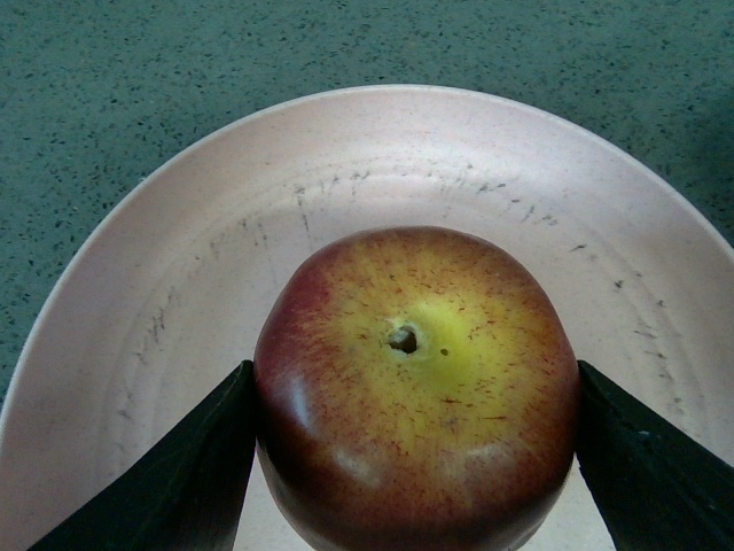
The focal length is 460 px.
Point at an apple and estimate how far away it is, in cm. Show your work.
Pixel: (416, 370)
Opposite edges: (257, 388), (578, 388)
Size in pixels = 578 - 257 = 321 px
Physical size ≈ 6.2 cm
Distance = focal length × physical size / size in pixels = 460 × 6.2 / 321 = 8.9 cm
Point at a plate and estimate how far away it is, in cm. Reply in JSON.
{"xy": [158, 307], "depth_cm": 15.7}
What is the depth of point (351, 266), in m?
0.093
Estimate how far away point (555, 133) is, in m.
0.162
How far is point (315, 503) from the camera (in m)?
0.079
